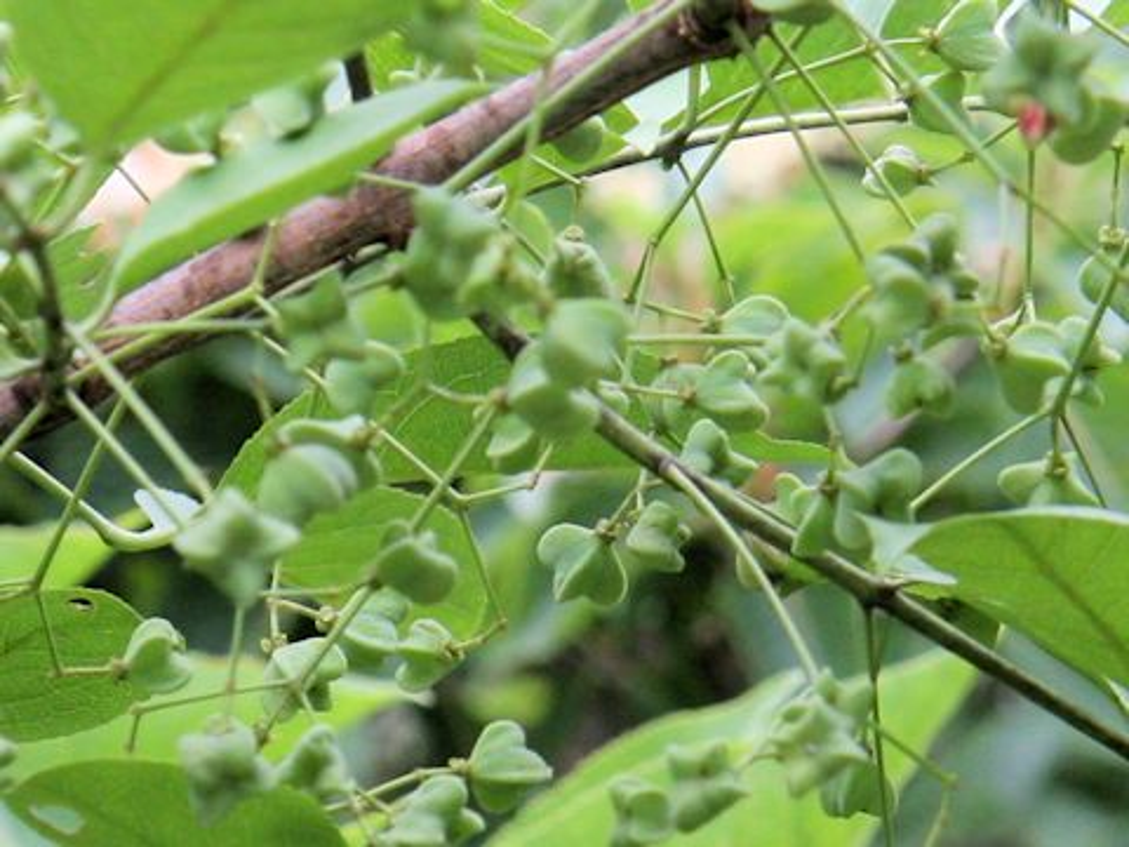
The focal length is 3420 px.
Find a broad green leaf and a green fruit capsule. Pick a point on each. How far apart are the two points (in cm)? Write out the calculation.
Broad green leaf: pixel (455, 422), depth ≈ 42.7 cm
Green fruit capsule: pixel (443, 250), depth ≈ 30.8 cm
Offset across the image ≈ 1.6 cm
Depth offset = 42.7 - 30.8 = 11.9 cm
Total distance = √(offset across the image² + depth offset²) = √(1.6² + 11.9²) = 12.0 cm
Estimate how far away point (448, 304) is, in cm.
31.2
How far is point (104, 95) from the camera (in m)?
0.316
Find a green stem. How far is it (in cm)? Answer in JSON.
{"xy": [800, 144], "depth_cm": 34.2}
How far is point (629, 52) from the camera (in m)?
0.350
